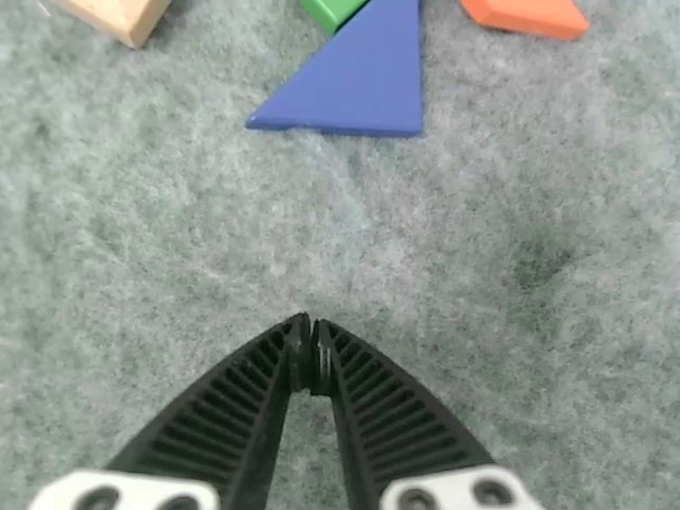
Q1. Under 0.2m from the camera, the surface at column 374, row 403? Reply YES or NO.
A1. YES

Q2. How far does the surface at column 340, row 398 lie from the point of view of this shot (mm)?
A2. 100mm

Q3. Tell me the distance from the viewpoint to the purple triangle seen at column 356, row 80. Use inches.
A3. 5.2in

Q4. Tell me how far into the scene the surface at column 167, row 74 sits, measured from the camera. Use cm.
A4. 13.0cm

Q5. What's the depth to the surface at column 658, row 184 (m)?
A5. 0.157m

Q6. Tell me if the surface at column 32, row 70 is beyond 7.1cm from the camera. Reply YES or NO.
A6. YES

